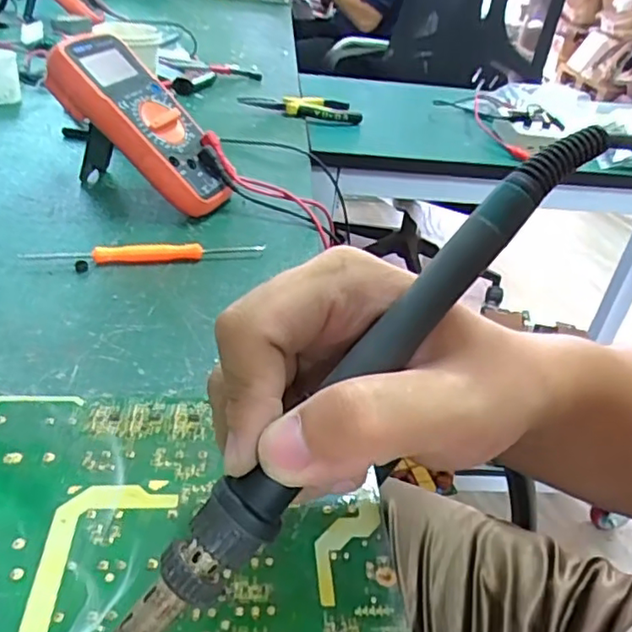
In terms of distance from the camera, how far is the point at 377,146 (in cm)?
73.0

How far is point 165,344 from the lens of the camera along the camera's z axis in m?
0.38

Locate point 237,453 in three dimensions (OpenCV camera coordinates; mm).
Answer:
(-22, 38, 171)

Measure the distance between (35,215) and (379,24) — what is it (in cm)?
185.9

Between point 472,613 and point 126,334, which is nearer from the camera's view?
point 126,334

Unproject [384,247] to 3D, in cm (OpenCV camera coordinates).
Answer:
(21.6, -21.6, 192.1)

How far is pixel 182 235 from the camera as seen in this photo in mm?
497

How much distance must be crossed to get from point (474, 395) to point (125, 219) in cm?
41.2

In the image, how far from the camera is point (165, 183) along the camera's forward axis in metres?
0.50

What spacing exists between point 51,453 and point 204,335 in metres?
0.15

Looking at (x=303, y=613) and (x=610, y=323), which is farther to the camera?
(x=610, y=323)

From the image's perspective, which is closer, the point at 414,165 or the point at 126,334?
the point at 126,334

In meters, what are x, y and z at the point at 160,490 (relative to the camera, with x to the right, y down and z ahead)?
(-0.064, 0.072, 0.251)

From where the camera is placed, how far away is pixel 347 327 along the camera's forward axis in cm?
18.2

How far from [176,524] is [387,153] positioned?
58.9 centimetres

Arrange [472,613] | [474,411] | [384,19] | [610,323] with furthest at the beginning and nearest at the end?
[384,19] → [610,323] → [472,613] → [474,411]

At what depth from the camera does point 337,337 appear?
0.606 feet

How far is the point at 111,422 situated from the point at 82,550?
0.06 m

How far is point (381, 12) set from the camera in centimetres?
201.6

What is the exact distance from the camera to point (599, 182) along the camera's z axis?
2.519ft

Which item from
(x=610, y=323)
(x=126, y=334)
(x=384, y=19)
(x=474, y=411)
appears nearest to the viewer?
(x=474, y=411)

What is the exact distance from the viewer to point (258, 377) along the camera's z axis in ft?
0.55

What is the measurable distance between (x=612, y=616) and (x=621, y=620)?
0.038 feet
